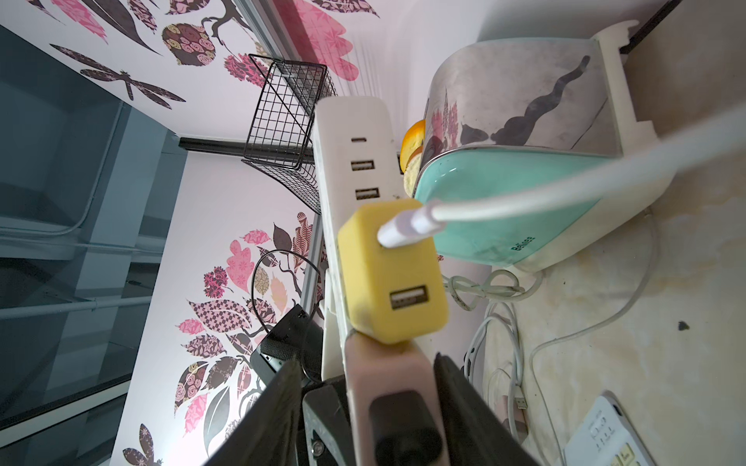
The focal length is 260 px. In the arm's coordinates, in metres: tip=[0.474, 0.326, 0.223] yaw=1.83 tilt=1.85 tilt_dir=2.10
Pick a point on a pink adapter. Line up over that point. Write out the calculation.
Pink adapter: pixel (387, 387)
Spot straight below the gripper: right of the picture
Gap right in the picture ≈ -0.010 m
Gap up in the picture ≈ -0.022 m
Picture right, in the arm's axes = (cos(yaw), sin(yaw)) = (cos(1.83), sin(1.83)) = (-0.256, 0.967)
Picture up, in the arm's axes = (-sin(yaw), cos(yaw)) = (-0.967, -0.256)
Move = gap right * picture right + gap up * picture up = -0.010 * (-0.256, 0.967) + (-0.022) * (-0.967, -0.256) = (0.024, -0.004) m
New position = tip + move = (0.474, 0.326) + (0.024, -0.004) = (0.498, 0.322) m
Distance to move = sqrt(0.024^2 + (-0.004)^2) = 0.024 m
Lined up before moving (within 0.02 m)? 0.024 >= 0.02, so no
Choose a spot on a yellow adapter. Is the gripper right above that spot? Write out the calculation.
Yellow adapter: pixel (389, 278)
Spot straight below the gripper: right of the picture
Gap right in the picture ≈ 0.012 m (as if seen from straight overhead; perspective puts the point's pixel left of the landing spot)
Gap up in the picture ≈ -0.038 m
Picture right, in the arm's axes = (cos(yaw), sin(yaw)) = (cos(1.83), sin(1.83)) = (-0.256, 0.967)
Picture up, in the arm's axes = (-sin(yaw), cos(yaw)) = (-0.967, -0.256)
Move = gap right * picture right + gap up * picture up = 0.012 * (-0.256, 0.967) + (-0.038) * (-0.967, -0.256) = (0.034, 0.021) m
New position = tip + move = (0.474, 0.326) + (0.034, 0.021) = (0.508, 0.347) m
Distance to move = sqrt(0.034^2 + 0.021^2) = 0.040 m
Lined up (within 0.02 m)? 0.040 >= 0.02, so no
